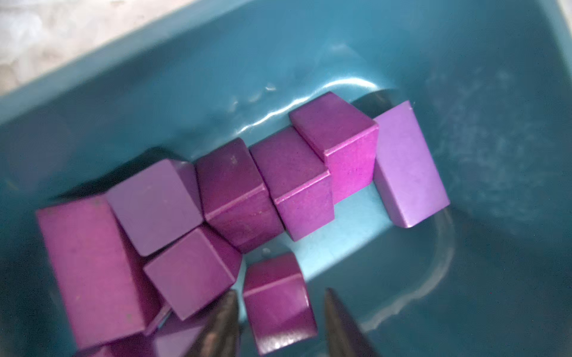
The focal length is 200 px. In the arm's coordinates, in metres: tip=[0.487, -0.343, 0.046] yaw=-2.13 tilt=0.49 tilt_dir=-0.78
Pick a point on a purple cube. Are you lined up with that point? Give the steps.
Purple cube: pixel (278, 312)
Going straight down, the gripper lands at: (283, 297)
Error right in the picture ~ -0.003 m
Error up in the picture ~ -0.003 m
Picture right, in the arm's axes = (cos(yaw), sin(yaw)) = (cos(-2.13), sin(-2.13)) = (-0.531, -0.848)
Picture up, in the arm's axes = (-sin(yaw), cos(yaw)) = (0.848, -0.531)
Move = error right * picture right + error up * picture up = -0.003 * (-0.531, -0.848) + (-0.003) * (0.848, -0.531) = (-0.001, 0.004) m
New position = tip + move = (0.487, -0.343) + (-0.001, 0.004) = (0.486, -0.339) m
Distance to move = sqrt((-0.001)**2 + 0.004**2) = 0.004 m
Lined up (within 0.02 m)? 0.004 < 0.02, so yes
